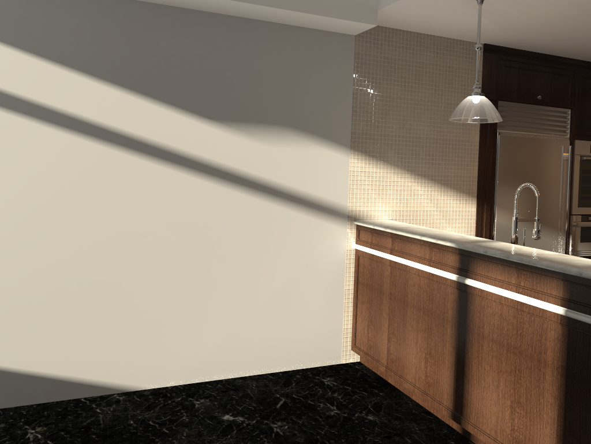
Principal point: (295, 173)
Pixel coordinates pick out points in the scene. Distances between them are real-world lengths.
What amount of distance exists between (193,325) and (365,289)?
1.26 metres

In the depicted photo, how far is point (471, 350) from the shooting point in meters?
2.75

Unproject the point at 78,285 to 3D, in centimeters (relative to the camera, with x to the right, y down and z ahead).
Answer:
(-133, 69, 313)

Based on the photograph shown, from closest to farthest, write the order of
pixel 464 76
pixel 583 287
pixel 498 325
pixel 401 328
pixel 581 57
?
1. pixel 583 287
2. pixel 498 325
3. pixel 401 328
4. pixel 464 76
5. pixel 581 57

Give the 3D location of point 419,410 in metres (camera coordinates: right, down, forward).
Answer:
(0.77, 1.47, 3.16)

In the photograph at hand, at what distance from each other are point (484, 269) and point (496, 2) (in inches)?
68.6

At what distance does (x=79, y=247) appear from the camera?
312cm

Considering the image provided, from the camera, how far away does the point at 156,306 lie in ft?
10.9

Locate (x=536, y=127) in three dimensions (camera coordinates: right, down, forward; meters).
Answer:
(2.20, -0.42, 4.65)

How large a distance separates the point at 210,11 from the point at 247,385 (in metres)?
2.51

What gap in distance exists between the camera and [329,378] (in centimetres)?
360

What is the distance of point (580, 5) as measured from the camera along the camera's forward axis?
329cm

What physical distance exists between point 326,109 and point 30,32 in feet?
6.50

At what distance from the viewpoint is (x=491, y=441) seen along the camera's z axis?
2.59 metres

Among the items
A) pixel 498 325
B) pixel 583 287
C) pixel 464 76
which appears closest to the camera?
pixel 583 287

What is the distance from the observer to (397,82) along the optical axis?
4.01 metres

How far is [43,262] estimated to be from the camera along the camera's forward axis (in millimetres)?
3049

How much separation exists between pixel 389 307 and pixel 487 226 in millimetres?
1453

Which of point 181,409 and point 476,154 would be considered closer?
point 181,409

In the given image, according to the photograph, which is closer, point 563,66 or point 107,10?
point 107,10

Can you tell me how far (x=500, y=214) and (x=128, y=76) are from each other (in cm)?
325

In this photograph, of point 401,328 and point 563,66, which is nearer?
point 401,328

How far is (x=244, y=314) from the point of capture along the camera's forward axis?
140 inches
